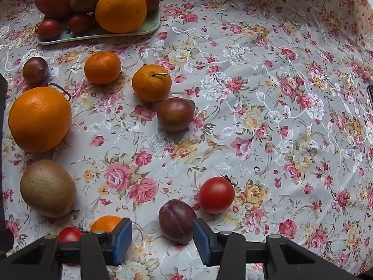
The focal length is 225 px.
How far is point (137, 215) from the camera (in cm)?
21.4
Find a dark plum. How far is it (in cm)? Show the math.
Pixel: (177, 221)
Edges: (172, 241), (180, 200)
Size in pixels = √((180 − 172)² + (241 − 200)²) = 42 px
Actual size ≈ 3.7 cm
Distance from the camera = focal length × actual size / size in pixels = 225 × 3.7 / 42 = 19.8 cm
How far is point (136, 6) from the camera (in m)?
0.22
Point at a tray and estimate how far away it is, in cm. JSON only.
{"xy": [149, 25], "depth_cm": 26.2}
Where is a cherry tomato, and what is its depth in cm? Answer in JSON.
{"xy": [217, 195], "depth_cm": 19.8}
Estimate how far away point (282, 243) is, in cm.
7.9
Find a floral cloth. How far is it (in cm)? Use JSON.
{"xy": [264, 97], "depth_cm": 25.2}
